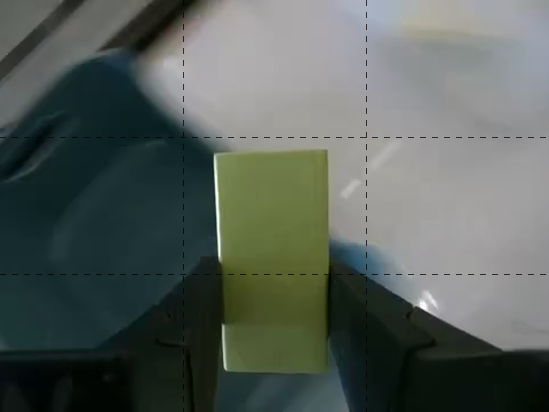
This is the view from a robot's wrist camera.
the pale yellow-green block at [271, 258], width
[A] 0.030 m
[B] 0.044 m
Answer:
A
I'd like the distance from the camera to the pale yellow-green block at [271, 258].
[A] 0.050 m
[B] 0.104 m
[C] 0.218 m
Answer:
B
